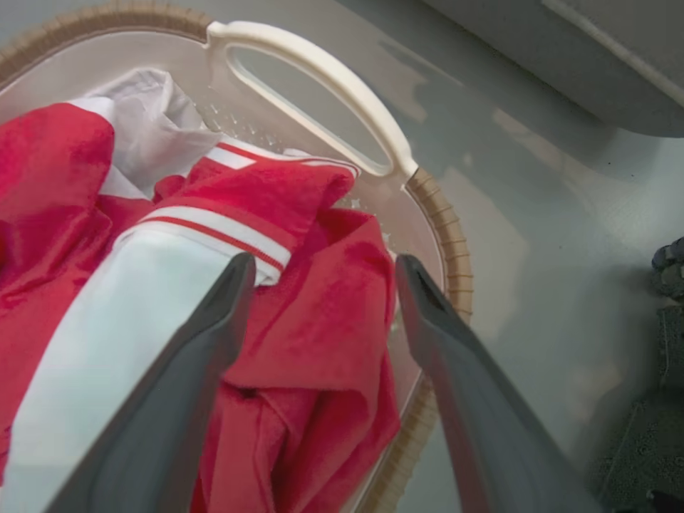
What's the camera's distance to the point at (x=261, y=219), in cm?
approximately 14.3 centimeters
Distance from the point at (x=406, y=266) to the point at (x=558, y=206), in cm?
approximately 36.0 centimeters
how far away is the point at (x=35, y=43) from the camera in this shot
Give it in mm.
approximately 134 millimeters
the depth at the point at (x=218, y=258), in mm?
approximately 135 millimeters
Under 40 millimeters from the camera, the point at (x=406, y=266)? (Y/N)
N
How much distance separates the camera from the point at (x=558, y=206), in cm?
approximately 38.3 centimeters
